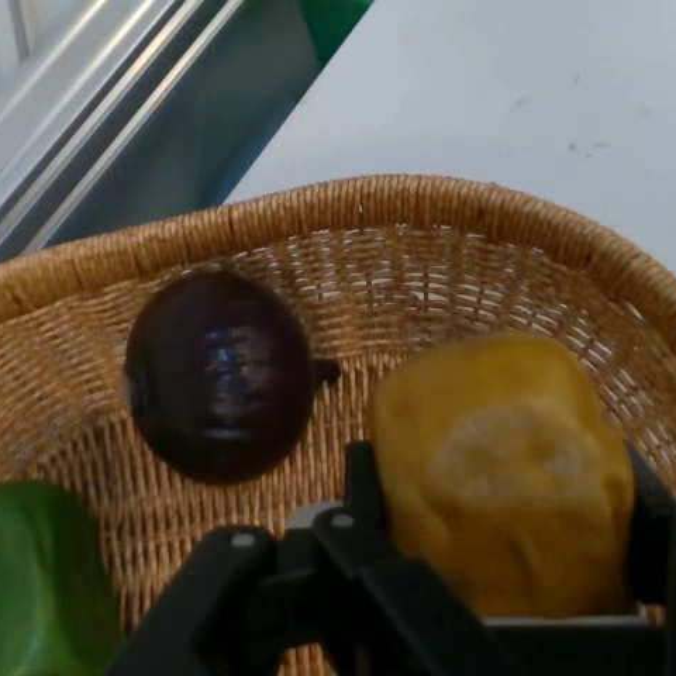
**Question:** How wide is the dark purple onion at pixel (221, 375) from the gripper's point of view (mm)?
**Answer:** 76 millimetres.

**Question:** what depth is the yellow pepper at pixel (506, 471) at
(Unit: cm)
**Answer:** 15.1 centimetres.

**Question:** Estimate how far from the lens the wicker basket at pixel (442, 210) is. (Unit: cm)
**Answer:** 32.5 centimetres.

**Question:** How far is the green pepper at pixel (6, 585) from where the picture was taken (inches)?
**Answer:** 11.4 inches.

